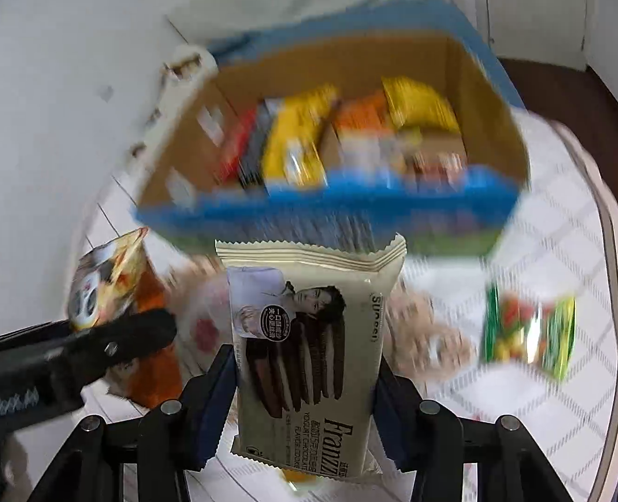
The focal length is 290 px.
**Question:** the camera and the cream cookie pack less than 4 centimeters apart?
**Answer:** no

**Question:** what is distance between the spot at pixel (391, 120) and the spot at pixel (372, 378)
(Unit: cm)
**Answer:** ~28.9 centimeters

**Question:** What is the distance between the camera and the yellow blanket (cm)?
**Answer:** There isn't a yellow blanket in this view.

